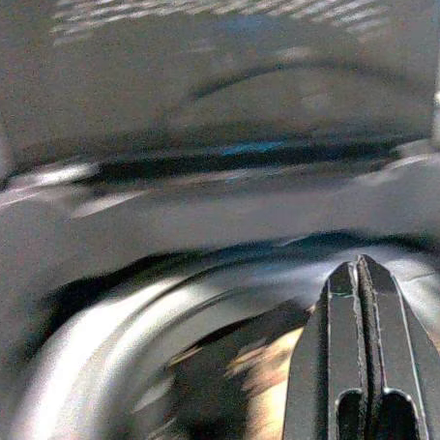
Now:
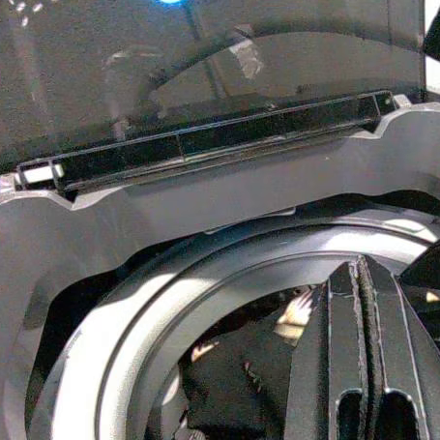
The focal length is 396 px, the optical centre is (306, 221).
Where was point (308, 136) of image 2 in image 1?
[314, 171]
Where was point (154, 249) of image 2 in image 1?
[153, 260]
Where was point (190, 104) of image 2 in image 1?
[207, 127]
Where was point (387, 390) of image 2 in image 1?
on the gripper
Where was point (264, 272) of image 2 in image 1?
[257, 294]
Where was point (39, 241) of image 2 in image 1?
[44, 237]
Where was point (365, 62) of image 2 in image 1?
[379, 108]
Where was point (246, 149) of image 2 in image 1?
[253, 176]
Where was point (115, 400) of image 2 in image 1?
[89, 402]
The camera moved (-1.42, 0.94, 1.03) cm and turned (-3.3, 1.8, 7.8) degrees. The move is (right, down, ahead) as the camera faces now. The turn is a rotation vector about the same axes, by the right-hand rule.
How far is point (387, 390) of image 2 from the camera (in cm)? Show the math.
Match in image 1: it moves with the camera, so can't triangulate
Depth by eye ≈ 6.7 cm
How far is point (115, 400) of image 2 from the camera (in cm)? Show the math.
Match in image 1: (89, 402)
Lens distortion: small
With the camera's turn undone = (89, 402) rotated by (3.3, -1.8, -7.8) degrees = (104, 406)
Parallax in x = 104 - 115 = -11 px
Pixels from centre = 104 - 306 = -202 px
Depth = (focal length × move right - pixels from centre × move ahead) / parallax = (396 × (-1.42) - (-202) × 1.03) / (-11) = (-562.32 - (-208.06)) / (-11) = -354.26 / (-11) = 32.2 cm
